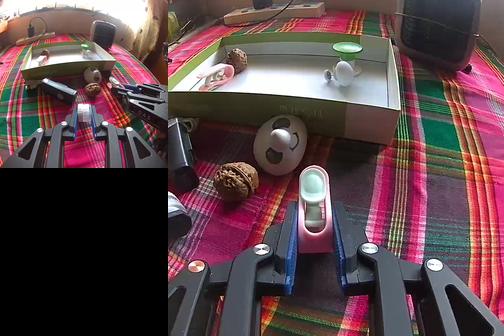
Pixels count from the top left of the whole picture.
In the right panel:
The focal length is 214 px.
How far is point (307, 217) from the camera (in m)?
0.108
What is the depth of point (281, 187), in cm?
14.5
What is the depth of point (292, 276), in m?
0.072
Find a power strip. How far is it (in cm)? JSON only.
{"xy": [273, 9], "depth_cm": 41.7}
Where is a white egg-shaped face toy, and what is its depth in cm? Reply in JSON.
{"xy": [280, 143], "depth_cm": 14.2}
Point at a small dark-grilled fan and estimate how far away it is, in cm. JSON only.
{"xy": [438, 20], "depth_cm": 19.7}
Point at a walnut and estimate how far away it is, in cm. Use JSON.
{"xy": [236, 180], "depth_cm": 12.5}
